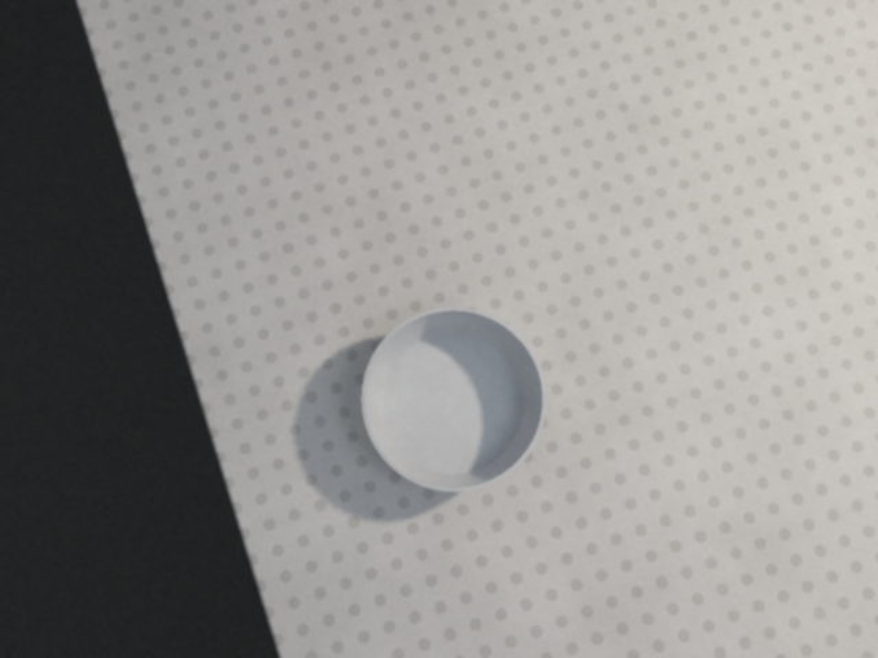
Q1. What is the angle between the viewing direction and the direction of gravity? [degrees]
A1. ~11°

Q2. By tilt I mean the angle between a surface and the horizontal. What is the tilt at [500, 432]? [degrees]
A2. ~0°

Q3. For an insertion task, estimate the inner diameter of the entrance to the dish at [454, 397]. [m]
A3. ~0.105 metres

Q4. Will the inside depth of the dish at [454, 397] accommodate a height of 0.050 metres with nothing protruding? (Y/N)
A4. N

